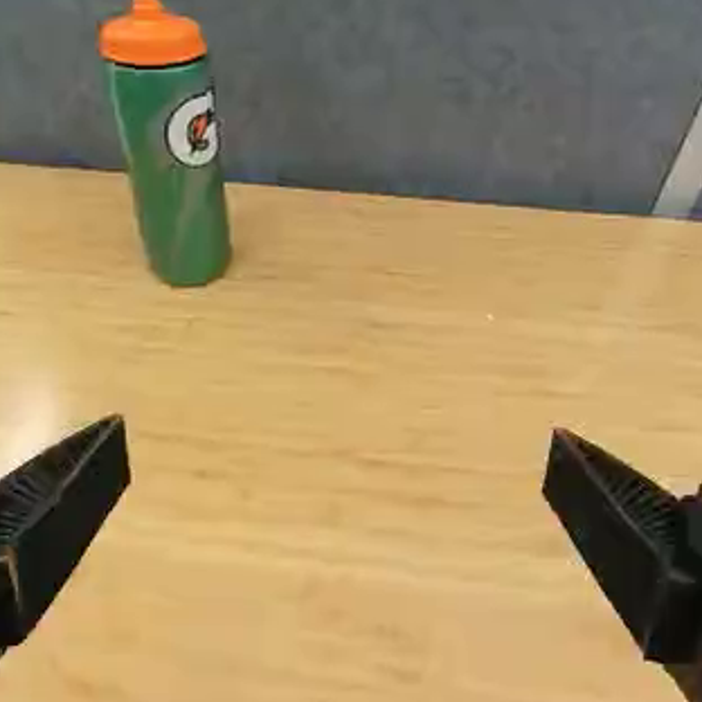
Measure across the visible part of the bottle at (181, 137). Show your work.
Real span ~ 7.3 cm
Edge pixels: (122, 150), (219, 129)
Apparent span = sqrt((219 - 122)**2 + (150 - 129)**2) = 99 px
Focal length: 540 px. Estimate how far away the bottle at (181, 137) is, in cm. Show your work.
Distance from the camera = focal length * real span / apparent span = 540 * 7.3 / 99 = 39.8 cm
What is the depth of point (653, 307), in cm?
48.3
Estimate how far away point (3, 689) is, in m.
0.252
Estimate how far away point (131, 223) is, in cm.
55.5
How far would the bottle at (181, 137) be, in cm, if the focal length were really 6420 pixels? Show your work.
Distance from the camera = focal length * real span / apparent span = 6420 * 7.3 / 99 = 473.4 cm
